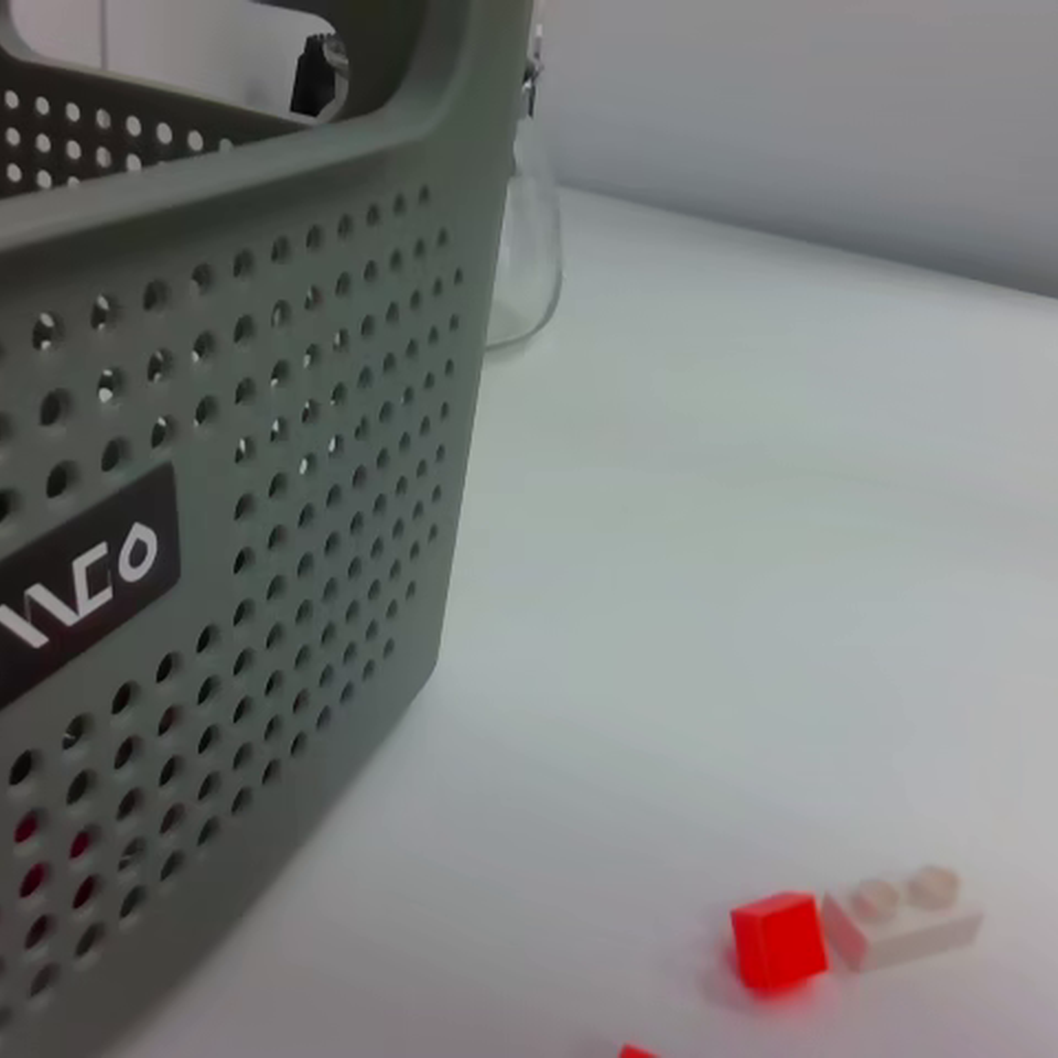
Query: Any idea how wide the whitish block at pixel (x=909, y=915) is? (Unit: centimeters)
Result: 1.7 cm.
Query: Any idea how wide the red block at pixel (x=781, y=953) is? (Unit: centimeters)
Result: 1.8 cm.
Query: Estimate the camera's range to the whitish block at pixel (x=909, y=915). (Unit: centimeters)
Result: 28.9 cm.
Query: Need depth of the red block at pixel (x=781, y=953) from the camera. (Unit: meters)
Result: 0.274 m.
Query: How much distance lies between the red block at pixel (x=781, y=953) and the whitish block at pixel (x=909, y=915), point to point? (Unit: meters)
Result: 0.033 m.
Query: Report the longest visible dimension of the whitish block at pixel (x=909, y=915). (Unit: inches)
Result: 1.3 in.
